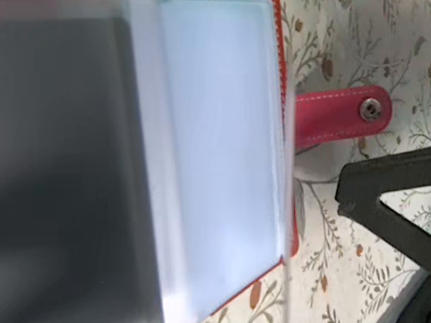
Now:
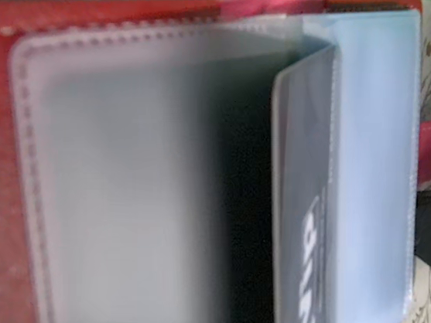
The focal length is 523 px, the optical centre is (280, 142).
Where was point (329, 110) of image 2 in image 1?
[160, 68]
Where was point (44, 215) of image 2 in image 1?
out of view
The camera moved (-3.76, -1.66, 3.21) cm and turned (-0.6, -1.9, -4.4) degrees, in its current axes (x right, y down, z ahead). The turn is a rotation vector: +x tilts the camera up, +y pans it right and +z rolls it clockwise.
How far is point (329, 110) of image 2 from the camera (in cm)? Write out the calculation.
Match in image 1: (160, 68)
Lens distortion: small, but non-square pixels can throw off triangulation
Estimated depth: about 11.4 cm
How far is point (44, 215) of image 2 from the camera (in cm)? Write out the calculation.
Match in image 1: out of view, so can't triangulate
Estimated depth: about 6.2 cm
